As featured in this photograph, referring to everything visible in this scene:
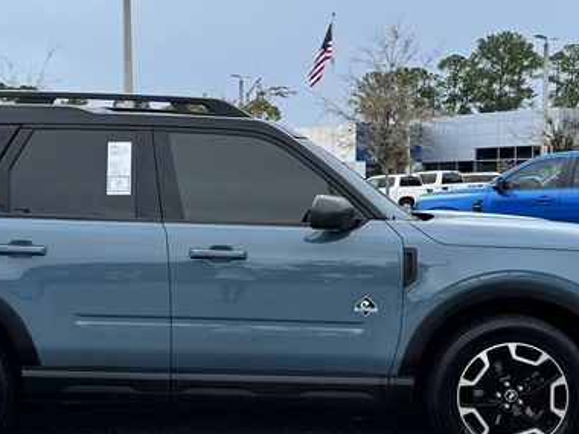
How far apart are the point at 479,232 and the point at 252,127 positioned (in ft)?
4.28

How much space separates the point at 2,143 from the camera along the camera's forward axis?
445 cm

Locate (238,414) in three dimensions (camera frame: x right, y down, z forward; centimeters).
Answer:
(-32, 126, 536)

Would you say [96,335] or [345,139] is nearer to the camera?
[96,335]

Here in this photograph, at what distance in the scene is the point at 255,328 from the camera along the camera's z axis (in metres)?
4.29

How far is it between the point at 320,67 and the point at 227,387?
24.1 m

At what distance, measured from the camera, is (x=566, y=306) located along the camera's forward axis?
4.42 m

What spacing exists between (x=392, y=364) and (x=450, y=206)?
366 inches

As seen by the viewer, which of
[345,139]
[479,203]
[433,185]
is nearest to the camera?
[479,203]

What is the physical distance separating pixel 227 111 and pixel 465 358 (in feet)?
5.93

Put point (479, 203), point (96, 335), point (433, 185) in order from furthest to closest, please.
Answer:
point (433, 185), point (479, 203), point (96, 335)

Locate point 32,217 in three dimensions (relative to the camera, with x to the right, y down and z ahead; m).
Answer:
(-1.33, 0.00, 4.34)

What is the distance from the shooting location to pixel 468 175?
114 feet

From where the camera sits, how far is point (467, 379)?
4.40 metres

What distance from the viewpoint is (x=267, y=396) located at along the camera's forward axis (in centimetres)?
433

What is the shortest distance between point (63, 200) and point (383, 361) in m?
1.85

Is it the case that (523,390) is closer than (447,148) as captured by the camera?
Yes

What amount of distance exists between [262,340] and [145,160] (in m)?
1.13

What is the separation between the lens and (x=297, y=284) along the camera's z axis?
4.28 meters

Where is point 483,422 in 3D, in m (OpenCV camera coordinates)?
(1.00, 1.06, 4.42)

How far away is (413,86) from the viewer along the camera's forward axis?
4708cm

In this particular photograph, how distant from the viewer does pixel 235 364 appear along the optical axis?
14.1 feet

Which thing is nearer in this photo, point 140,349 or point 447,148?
point 140,349
